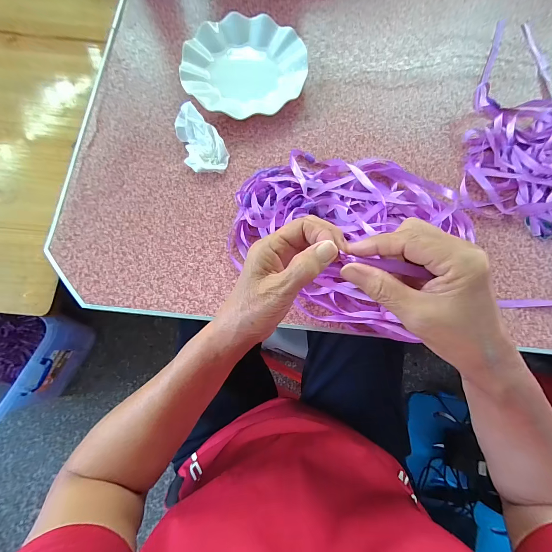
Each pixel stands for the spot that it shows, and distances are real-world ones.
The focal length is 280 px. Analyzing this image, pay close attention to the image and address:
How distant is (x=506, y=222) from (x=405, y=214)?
0.151m

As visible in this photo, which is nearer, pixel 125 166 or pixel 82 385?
pixel 125 166

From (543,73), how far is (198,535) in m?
0.754

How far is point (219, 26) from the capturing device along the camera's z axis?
42.9 centimetres

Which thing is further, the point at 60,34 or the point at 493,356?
the point at 60,34

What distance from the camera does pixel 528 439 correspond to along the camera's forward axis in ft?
0.728

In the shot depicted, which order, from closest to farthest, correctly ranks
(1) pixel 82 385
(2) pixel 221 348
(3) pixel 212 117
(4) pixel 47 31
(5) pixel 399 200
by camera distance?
(2) pixel 221 348 → (5) pixel 399 200 → (3) pixel 212 117 → (4) pixel 47 31 → (1) pixel 82 385

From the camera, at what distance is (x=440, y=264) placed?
0.183 meters

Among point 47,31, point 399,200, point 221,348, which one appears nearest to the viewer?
point 221,348

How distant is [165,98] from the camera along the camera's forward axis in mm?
426

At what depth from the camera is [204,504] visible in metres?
0.221

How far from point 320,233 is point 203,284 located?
19.0 centimetres

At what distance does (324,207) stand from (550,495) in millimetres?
358

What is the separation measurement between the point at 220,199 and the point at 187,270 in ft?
0.355

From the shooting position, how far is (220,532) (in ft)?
0.633

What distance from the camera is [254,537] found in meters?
0.189

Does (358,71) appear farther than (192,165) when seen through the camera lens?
Yes

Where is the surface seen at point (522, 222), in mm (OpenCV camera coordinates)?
(347, -75, 381)

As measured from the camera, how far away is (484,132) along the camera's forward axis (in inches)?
15.80

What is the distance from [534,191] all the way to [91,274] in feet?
1.989

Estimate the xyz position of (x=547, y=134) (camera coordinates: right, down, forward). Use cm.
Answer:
(40.1, -20.9, 40.2)

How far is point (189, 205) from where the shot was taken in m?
0.385

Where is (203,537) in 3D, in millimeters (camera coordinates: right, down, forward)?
(-50, 181, 190)
